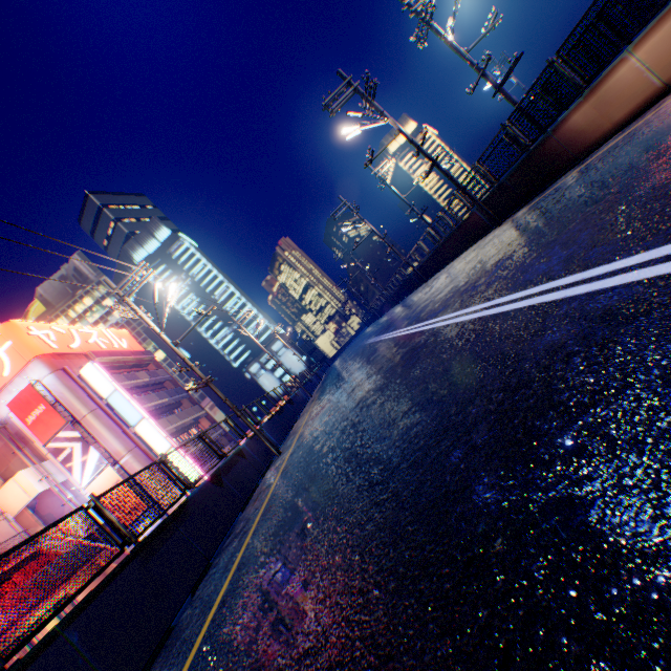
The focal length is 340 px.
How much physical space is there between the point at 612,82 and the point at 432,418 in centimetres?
996

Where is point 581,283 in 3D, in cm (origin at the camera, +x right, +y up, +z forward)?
(240, 51, 327)

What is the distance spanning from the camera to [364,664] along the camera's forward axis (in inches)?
68.5

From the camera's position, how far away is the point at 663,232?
9.12 ft

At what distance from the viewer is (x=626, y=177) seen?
4.89 meters

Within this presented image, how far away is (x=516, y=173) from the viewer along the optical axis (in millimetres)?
12305

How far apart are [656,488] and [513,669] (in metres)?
0.85

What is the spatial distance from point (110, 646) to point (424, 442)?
529cm

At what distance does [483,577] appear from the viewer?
1.58 meters

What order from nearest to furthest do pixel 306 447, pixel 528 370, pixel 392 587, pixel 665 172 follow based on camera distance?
1. pixel 392 587
2. pixel 528 370
3. pixel 665 172
4. pixel 306 447

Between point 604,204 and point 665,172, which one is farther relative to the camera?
point 604,204

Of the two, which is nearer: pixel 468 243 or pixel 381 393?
pixel 381 393

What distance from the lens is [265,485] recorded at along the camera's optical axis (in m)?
9.59

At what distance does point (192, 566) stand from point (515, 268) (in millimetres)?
8394

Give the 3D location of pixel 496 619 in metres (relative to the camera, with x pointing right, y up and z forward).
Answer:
(0.66, -1.16, 1.38)

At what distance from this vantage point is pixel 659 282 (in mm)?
2275

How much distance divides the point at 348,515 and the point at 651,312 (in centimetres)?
297

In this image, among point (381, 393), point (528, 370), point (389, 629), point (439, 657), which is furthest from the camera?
point (381, 393)

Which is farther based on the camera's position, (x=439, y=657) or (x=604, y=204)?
(x=604, y=204)

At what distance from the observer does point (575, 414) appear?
76.3 inches

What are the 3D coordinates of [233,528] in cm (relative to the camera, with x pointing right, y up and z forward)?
(-252, -477, 827)

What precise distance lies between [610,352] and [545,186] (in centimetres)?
1238

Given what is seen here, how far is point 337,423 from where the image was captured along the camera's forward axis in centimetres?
827
